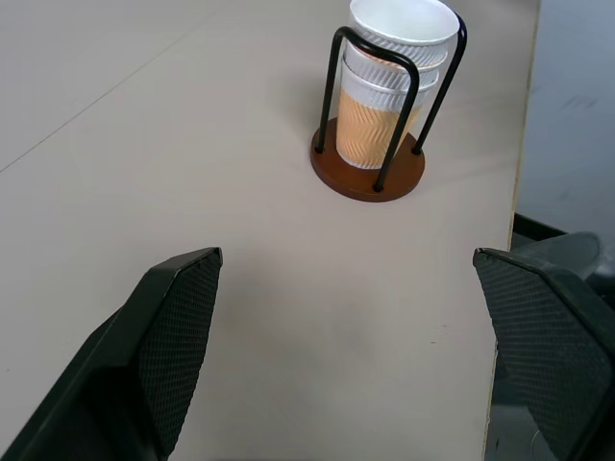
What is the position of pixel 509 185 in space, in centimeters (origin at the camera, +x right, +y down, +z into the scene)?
(18.3, -4.2, 34.0)

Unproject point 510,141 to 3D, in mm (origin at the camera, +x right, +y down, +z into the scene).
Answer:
(201, -90, 373)

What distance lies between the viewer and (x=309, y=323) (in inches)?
9.64

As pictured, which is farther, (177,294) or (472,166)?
(472,166)

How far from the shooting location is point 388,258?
28.8 cm

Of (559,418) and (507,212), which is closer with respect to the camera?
(559,418)

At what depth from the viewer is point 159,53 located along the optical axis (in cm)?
41.3

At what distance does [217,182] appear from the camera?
1.041ft

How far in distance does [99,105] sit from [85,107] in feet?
0.043

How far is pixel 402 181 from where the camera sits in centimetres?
32.3

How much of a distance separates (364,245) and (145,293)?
236 mm

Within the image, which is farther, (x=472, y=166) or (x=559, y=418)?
(x=472, y=166)

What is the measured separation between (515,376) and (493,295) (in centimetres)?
2.0

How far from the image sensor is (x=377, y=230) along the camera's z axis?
0.993ft

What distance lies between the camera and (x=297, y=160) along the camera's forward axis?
33.9cm

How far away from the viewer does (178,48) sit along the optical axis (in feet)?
1.382

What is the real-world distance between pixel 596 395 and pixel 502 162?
0.337m

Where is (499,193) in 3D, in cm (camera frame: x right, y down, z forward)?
(17.0, -3.4, 33.4)

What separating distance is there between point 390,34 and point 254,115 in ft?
0.561

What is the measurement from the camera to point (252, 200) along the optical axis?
31.0cm

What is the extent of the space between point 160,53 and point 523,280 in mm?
444
